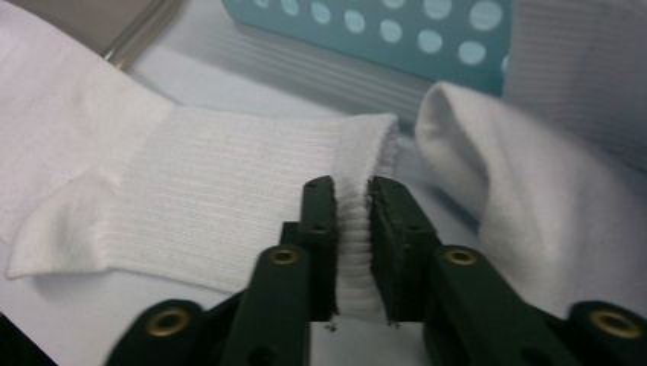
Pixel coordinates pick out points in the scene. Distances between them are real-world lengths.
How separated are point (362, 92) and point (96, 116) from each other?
0.389 feet

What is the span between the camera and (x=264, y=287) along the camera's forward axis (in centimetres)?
6.1

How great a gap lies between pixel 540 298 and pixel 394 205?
0.137ft

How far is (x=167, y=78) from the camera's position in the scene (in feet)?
0.522

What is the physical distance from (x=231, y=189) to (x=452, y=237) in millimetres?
75

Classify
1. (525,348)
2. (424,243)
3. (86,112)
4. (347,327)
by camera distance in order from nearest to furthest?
(525,348)
(424,243)
(347,327)
(86,112)

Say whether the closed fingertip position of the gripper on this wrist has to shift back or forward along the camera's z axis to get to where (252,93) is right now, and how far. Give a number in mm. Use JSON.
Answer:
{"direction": "forward", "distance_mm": 36}

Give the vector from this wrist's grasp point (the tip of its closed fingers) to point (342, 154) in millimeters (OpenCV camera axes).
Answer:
(-2, -18, -6)

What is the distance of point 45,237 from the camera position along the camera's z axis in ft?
0.343

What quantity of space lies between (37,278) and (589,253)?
18.0cm

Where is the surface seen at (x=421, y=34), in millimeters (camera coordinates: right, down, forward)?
(36, -53, 117)

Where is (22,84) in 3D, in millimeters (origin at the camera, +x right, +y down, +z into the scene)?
(-144, -48, 158)

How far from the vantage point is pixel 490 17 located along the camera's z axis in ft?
0.326

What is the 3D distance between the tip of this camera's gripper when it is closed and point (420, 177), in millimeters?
29

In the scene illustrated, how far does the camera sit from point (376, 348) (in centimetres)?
10.1

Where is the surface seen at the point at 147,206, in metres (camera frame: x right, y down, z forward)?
(-0.064, 0.008, 0.121)

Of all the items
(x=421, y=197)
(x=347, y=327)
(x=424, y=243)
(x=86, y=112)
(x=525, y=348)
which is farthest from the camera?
(x=86, y=112)

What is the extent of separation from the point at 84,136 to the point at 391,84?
0.135 metres

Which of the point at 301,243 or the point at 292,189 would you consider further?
the point at 292,189

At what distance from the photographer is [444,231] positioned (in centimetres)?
10.9

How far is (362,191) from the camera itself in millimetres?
96

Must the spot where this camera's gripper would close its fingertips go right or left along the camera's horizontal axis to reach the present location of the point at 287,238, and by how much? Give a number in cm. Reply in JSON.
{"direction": "left", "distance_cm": 1.7}

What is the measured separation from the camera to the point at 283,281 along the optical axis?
6.3 centimetres

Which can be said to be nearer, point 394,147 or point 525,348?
point 525,348

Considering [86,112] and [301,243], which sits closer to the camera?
[301,243]

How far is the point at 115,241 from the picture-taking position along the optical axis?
0.123m

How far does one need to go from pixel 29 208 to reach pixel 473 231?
169 millimetres
